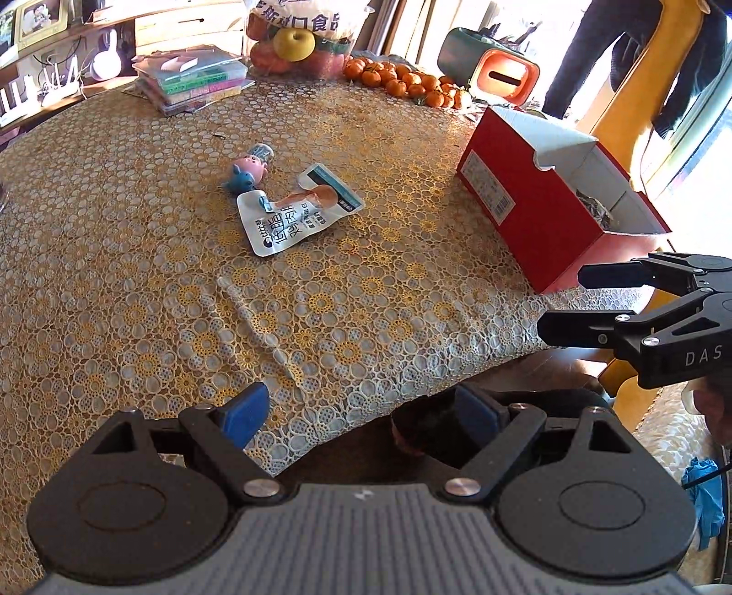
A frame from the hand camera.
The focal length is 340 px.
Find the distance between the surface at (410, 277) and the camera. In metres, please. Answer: I'd estimate 0.307 metres.
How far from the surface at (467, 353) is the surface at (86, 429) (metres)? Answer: They're about 0.310 metres apart.
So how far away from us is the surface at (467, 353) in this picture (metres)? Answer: 0.282 metres, roughly.
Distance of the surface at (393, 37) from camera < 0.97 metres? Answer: No
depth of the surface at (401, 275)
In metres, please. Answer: Depth: 0.307 metres.
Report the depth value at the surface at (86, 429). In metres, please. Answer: Somewhere near 0.171 metres.
